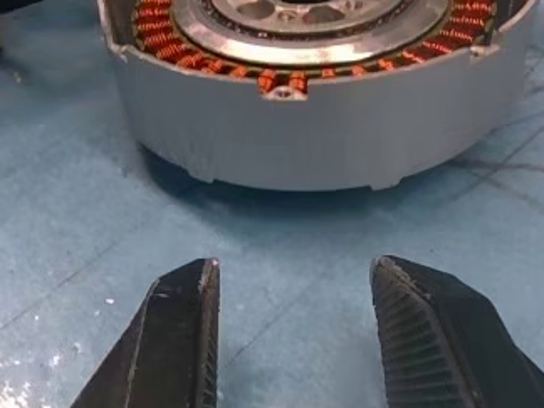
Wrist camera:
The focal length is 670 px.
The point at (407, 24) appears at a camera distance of 0.14 metres.
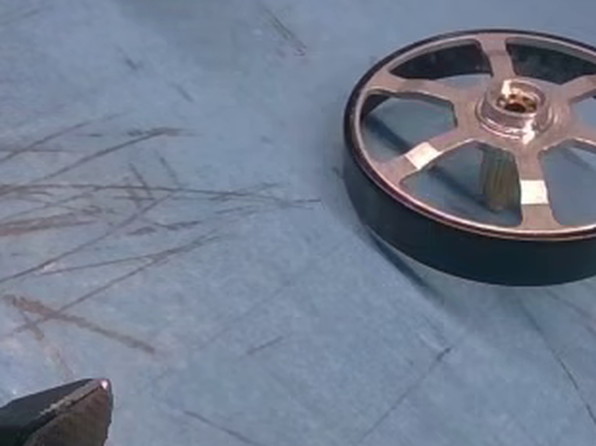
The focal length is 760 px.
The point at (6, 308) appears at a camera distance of 0.16 metres.
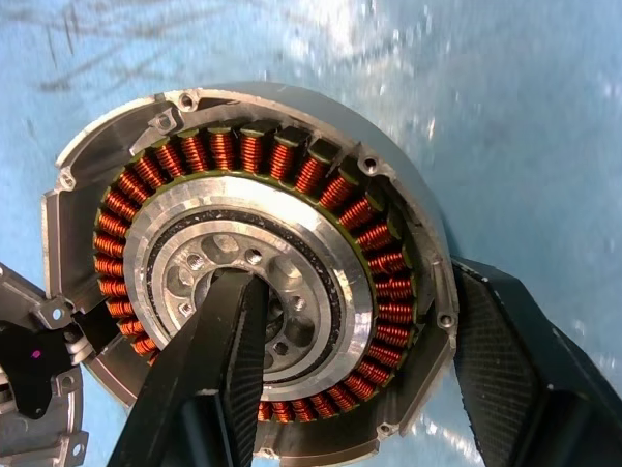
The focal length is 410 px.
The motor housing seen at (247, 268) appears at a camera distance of 0.09 metres.
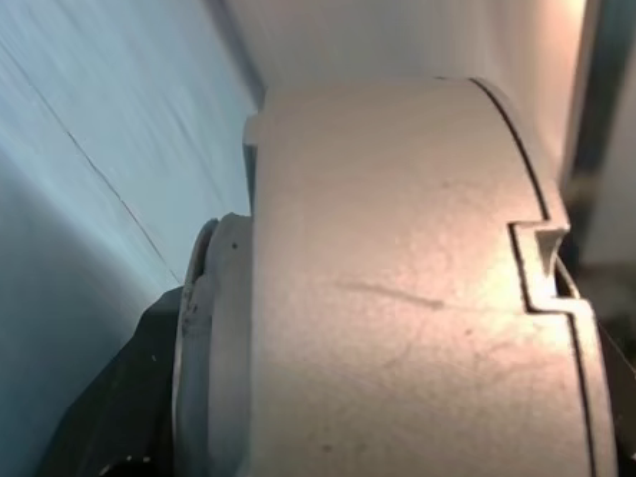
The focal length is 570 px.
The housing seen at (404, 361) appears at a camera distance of 0.06 metres.
